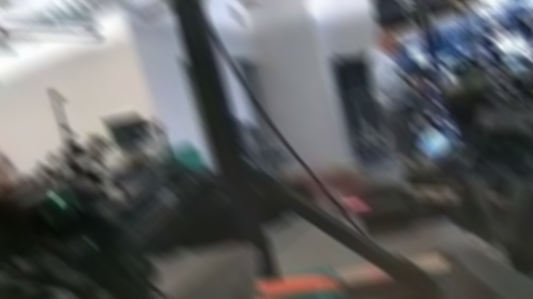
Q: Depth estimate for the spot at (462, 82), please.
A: About 0.60 metres
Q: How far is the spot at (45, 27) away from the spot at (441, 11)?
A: About 3.34 metres
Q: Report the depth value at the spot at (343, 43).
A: About 5.22 metres
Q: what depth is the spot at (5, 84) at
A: About 5.18 metres
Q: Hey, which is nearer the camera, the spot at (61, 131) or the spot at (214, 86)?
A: The spot at (214, 86)
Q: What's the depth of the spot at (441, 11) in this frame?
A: About 4.76 metres
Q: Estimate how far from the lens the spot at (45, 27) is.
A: About 5.06 metres
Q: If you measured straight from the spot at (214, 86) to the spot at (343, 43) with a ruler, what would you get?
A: About 4.58 metres
